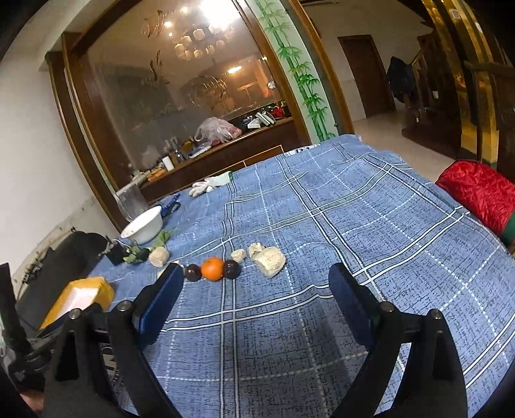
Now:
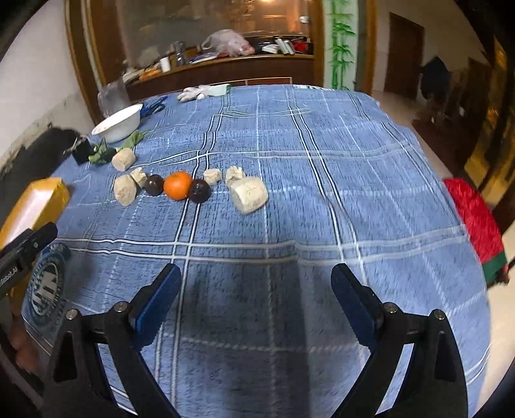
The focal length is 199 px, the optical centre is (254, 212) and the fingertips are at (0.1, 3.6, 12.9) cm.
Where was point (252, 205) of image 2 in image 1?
[275, 268]
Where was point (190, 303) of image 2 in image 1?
[242, 352]
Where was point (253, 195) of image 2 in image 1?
[273, 260]
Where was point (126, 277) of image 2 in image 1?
[185, 346]
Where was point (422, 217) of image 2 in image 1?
[417, 222]
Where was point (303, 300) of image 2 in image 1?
[331, 324]
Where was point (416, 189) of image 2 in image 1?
[407, 201]
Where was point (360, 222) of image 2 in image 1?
[364, 250]
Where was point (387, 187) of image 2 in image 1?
[381, 213]
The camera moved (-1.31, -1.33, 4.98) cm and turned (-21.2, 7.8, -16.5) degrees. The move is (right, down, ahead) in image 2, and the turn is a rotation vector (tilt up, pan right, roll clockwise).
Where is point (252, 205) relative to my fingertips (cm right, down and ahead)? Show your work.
Match in image 1: (275, 268)
Lens distortion: too large to triangulate
Estimated depth ~ 18.7 cm
Right of the camera = (x - centre x) * depth / focal length = (252 - 254) * 18.7 / 199 = -0.2 cm
Down from the camera = (y - centre y) * depth / focal length = (205 - 212) * 18.7 / 199 = -0.7 cm
From the fingertips = (right, down, depth) - fingertips = (-0.2, -0.7, 18.7) - (0.1, 3.6, 12.9) = (-0.3, -4.3, 5.8) cm
Between the fingers? no
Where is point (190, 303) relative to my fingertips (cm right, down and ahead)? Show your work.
Match in image 1: (242, 352)
Lens distortion: too large to triangulate
Estimated depth ~ 14.1 cm
Right of the camera ~ -5.2 cm
Down from the camera ~ 7.3 cm
From the fingertips = (right, down, depth) - fingertips = (-5.2, 7.3, 14.1) - (0.1, 3.6, 12.9) = (-5.3, 3.7, 1.2) cm
Between the fingers? no
